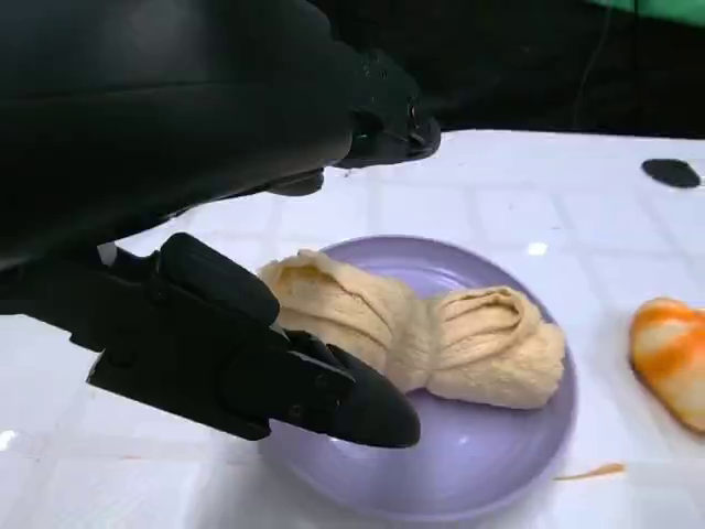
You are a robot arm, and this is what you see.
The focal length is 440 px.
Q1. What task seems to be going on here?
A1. The gripper seems to be picking up or setting down a twisted beige item at a round dish.

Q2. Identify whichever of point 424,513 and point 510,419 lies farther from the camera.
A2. Point 510,419, I'd say.

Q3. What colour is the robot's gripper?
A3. Black.

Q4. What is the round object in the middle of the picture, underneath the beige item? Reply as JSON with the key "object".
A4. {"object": "plate"}

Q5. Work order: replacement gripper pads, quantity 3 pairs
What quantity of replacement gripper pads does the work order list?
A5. The work order lists 3 pairs of replacement gripper pads.

